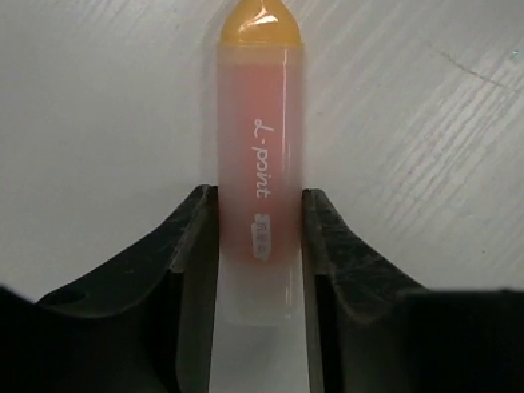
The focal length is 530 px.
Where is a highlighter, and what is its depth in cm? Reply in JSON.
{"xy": [258, 52], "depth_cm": 13.7}
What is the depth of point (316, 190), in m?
0.141
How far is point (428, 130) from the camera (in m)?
0.155
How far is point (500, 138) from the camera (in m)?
0.158
